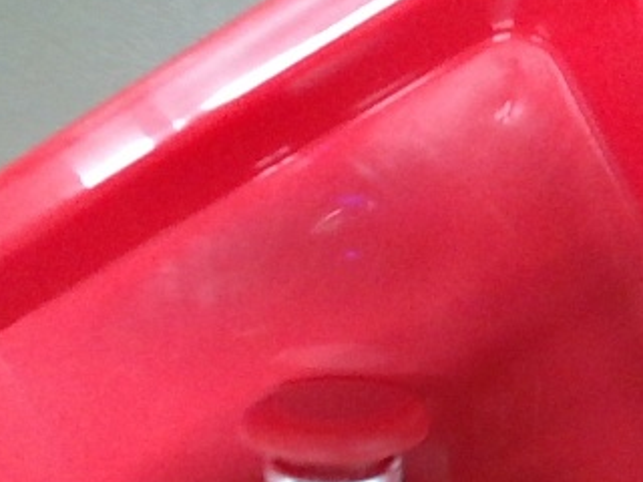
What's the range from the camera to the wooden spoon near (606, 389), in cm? not in the image
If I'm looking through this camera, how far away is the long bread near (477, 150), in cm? long bread not found
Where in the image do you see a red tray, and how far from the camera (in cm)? (290, 69), 14.4cm
